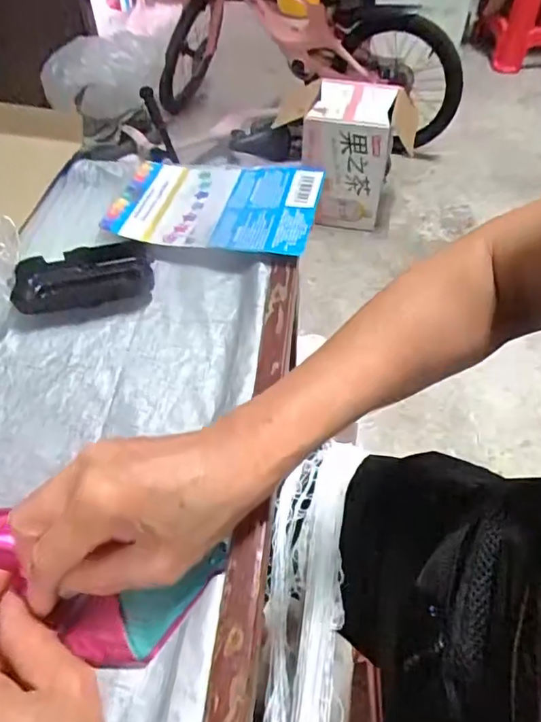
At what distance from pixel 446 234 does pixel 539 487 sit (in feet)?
4.090

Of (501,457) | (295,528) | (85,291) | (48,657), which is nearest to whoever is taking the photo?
(48,657)

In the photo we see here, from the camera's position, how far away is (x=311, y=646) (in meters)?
0.448

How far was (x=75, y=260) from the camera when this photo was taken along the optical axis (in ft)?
1.480

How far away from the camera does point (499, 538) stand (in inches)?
13.26

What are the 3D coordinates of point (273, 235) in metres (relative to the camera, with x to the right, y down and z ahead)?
(0.003, -0.105, 0.454)

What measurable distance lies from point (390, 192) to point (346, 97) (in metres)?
0.346

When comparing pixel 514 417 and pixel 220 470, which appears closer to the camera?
pixel 220 470

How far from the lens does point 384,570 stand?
0.497m

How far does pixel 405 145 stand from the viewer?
5.481ft

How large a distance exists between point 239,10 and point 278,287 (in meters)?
1.715

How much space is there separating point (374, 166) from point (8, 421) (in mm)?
1272

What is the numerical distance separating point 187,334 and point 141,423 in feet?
0.271

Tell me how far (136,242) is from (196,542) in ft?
0.924

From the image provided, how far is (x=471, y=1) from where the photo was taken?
2368 millimetres

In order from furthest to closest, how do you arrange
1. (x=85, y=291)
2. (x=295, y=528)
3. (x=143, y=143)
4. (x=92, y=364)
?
(x=143, y=143) > (x=295, y=528) > (x=85, y=291) > (x=92, y=364)

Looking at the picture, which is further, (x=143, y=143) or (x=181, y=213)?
(x=143, y=143)

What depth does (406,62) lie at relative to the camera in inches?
75.08

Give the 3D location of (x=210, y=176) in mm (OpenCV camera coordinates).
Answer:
(-58, -177, 519)

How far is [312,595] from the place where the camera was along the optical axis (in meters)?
0.463

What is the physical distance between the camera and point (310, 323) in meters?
1.360

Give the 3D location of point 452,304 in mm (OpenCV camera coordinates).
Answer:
(112, -35, 334)

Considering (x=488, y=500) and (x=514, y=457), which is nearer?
(x=488, y=500)
